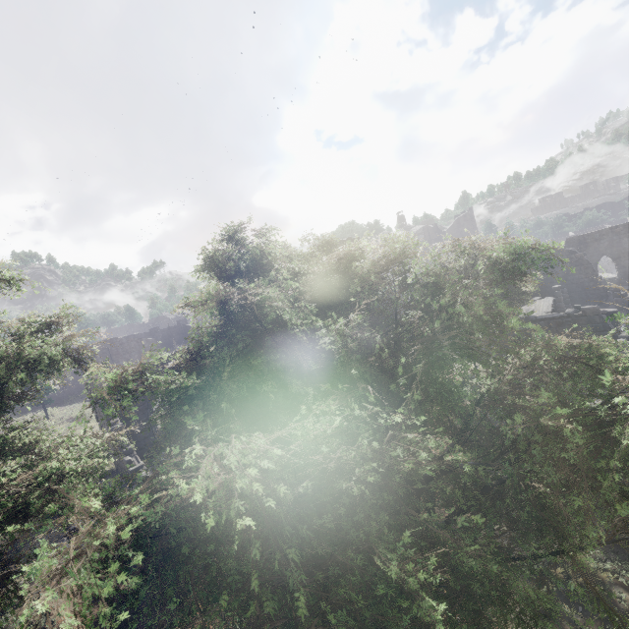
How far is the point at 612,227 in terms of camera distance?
34.8 metres

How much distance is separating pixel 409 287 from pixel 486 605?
3.73 m

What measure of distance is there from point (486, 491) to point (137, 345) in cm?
4740

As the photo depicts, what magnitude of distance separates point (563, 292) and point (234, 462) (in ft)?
119

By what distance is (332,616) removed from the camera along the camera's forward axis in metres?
1.72

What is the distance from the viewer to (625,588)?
6.59m

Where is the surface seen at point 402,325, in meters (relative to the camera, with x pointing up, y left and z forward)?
(-0.16, -1.27, 4.52)

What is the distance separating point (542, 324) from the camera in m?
16.6

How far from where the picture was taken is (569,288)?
102ft

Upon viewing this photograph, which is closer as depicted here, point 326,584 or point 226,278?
point 326,584

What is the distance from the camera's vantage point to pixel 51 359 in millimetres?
6875

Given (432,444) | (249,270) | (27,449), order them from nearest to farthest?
(432,444)
(27,449)
(249,270)

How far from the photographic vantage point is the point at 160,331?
5462 centimetres

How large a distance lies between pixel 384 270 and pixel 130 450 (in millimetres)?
13677

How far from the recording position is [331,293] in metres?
7.28

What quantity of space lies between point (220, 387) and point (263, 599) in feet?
8.07

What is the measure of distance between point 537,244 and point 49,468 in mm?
7213

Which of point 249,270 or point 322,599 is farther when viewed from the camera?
point 249,270

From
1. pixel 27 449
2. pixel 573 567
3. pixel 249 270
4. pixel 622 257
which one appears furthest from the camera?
pixel 622 257

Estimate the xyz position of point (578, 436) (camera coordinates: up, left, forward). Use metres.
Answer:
(-0.73, -1.58, 1.88)

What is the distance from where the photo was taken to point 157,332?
53.9 m

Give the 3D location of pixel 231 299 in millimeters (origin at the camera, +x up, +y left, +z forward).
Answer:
(218, 1188, 4500)

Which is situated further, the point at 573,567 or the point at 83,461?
the point at 83,461
